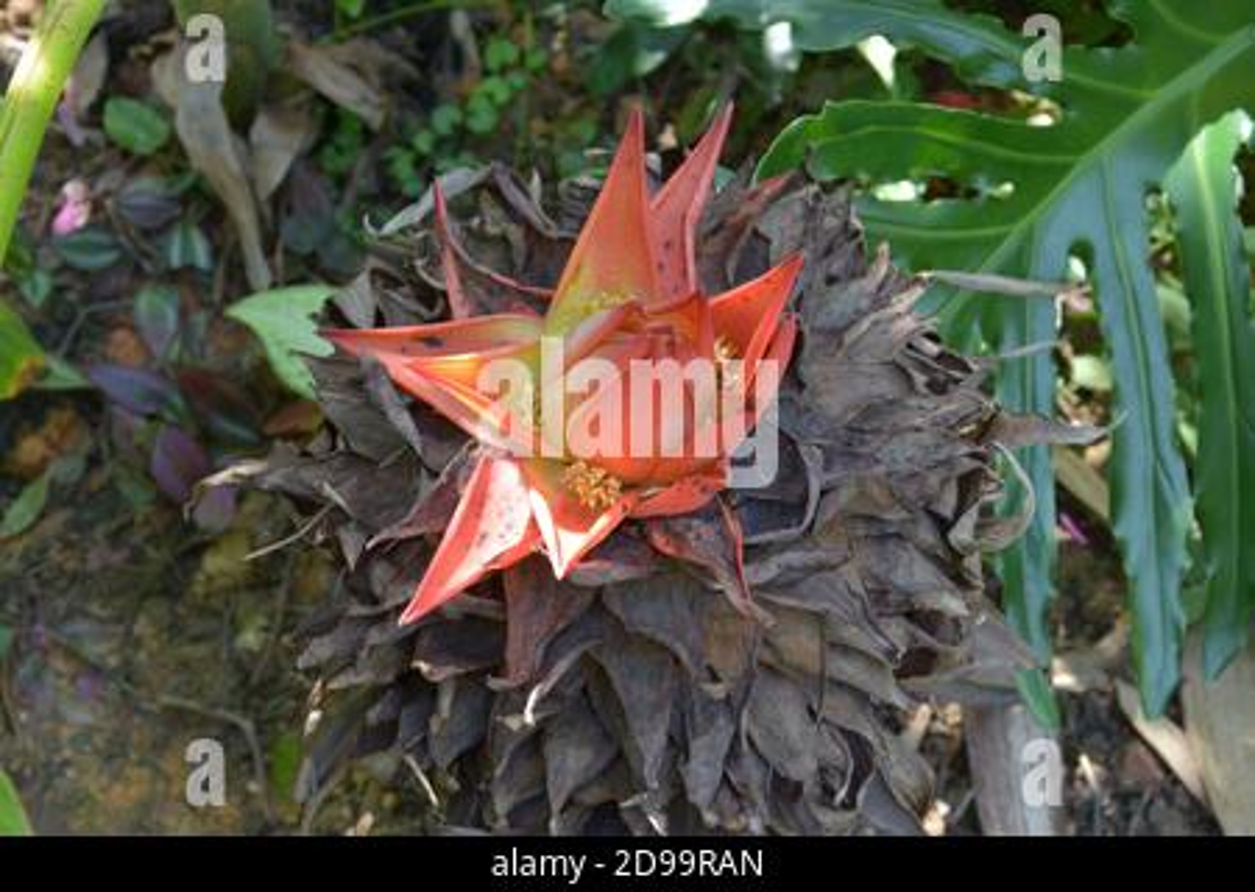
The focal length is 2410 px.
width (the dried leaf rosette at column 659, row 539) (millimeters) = 262
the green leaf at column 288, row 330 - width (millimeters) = 50
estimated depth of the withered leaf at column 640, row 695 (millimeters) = 814
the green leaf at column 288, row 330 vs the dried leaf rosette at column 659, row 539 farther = green leaf
